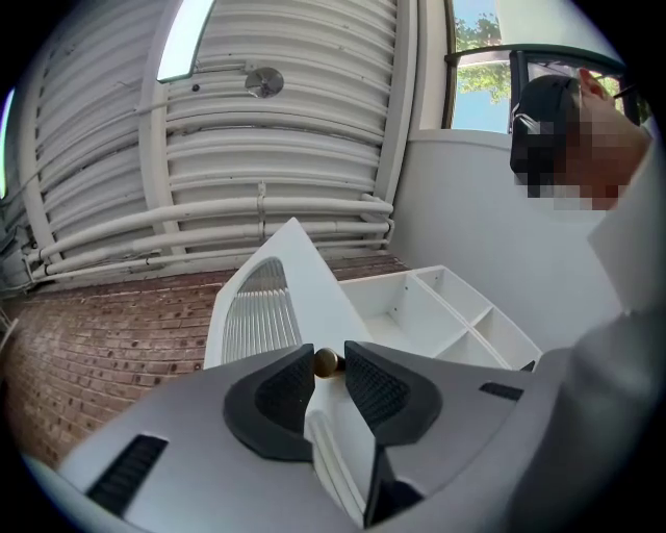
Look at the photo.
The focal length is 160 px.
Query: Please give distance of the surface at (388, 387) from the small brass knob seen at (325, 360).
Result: It comes to 5.6 cm.
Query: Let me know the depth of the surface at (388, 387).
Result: Estimated at 6.0 cm.
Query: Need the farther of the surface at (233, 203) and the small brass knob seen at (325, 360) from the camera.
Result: The surface at (233, 203).
